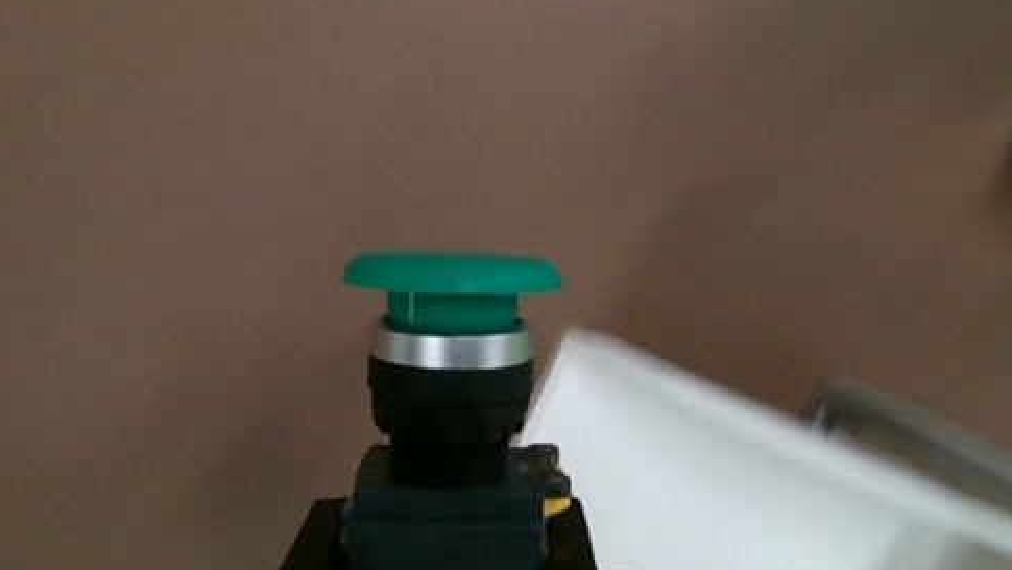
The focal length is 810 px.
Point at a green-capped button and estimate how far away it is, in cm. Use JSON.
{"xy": [441, 293], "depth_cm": 13.0}
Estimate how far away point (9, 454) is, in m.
0.339
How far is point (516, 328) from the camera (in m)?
0.135
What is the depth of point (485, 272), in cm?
13.2
